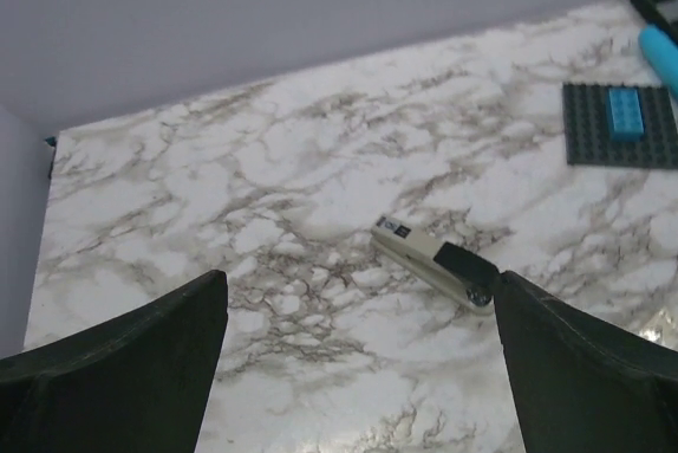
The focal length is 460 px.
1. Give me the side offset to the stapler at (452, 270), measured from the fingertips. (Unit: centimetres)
right by 7.4 centimetres
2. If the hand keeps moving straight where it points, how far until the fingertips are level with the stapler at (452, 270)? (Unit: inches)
6.4 inches
